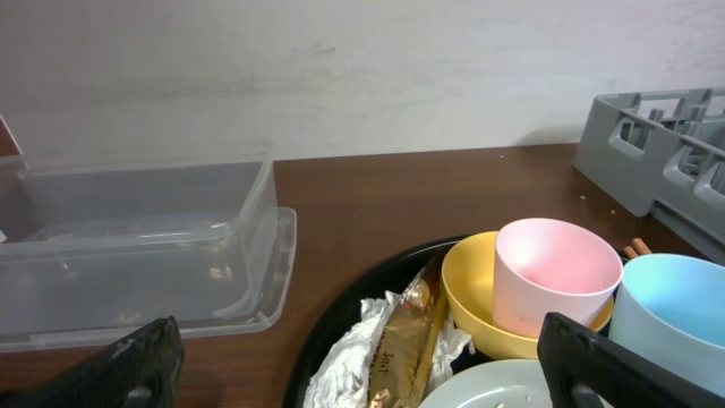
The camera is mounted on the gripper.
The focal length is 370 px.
To align with the gripper, the yellow bowl @ (x=502, y=345) must be shifted in the image frame to the left.
Going from the gold-brown wrapper @ (x=401, y=366) to the yellow bowl @ (x=502, y=345) in camera left/right, up/down and forward/back terms: 68mm to the right, 12mm up and 5mm forward.
With respect to the gold-brown wrapper, the pink cup is positioned to the right in the frame.
Vertical direction in the photo, the gold-brown wrapper to the pink cup: up.
